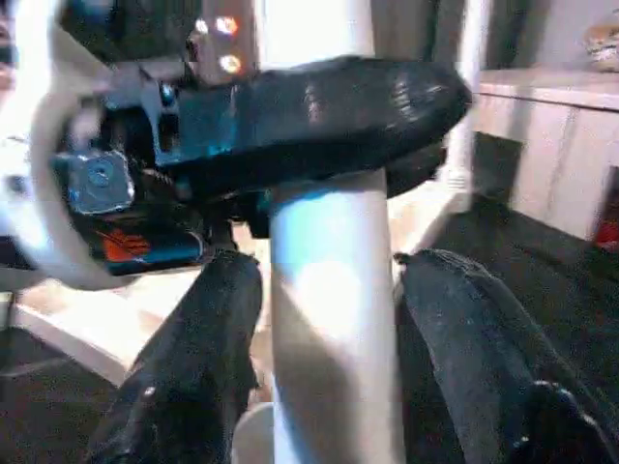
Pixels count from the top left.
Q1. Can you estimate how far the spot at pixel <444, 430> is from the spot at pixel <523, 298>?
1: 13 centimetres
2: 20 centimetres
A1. 2

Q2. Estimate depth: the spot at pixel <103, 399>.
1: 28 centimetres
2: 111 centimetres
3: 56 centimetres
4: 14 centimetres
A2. 1

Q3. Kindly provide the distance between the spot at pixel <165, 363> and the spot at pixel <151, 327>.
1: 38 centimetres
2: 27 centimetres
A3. 2

